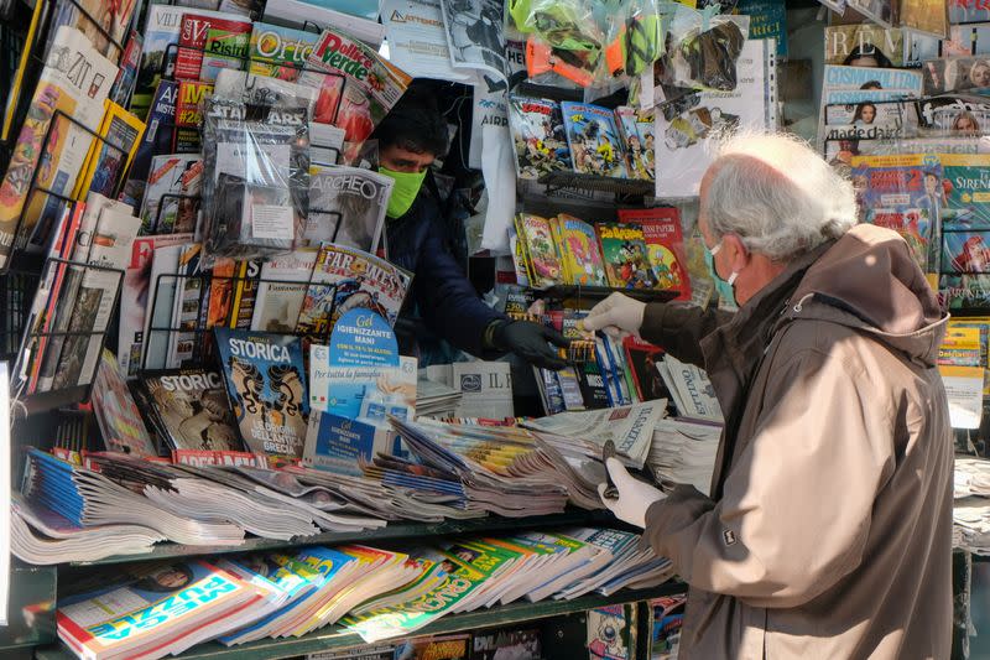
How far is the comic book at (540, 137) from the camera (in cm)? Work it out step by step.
Opposite edges: (525, 97), (537, 179)
Actual span: about 27.7 cm
Apparent span = sqrt((537 - 525)^2 + (179 - 97)^2) = 83 px
Focal length: about 980 px
Distance = focal length * actual span / apparent span = 980 * 27.7 / 83 = 327.1 cm
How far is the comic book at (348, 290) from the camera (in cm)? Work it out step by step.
Opposite edges: (307, 286), (400, 312)
Actual span: about 26.6 cm
Apparent span = sqrt((400 - 307)^2 + (312 - 286)^2) = 97 px
Distance = focal length * actual span / apparent span = 980 * 26.6 / 97 = 268.7 cm
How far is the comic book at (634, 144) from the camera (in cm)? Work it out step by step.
Opposite edges: (632, 108), (649, 181)
Actual span: about 26.3 cm
Apparent span = sqrt((649 - 632)^2 + (181 - 108)^2) = 75 px
Distance = focal length * actual span / apparent span = 980 * 26.3 / 75 = 343.7 cm
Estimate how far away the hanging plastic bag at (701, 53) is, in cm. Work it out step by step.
Opposite edges: (654, 63), (737, 80)
Actual span: about 28.7 cm
Apparent span = sqrt((737 - 654)^2 + (80 - 63)^2) = 85 px
Distance = focal length * actual span / apparent span = 980 * 28.7 / 85 = 330.9 cm
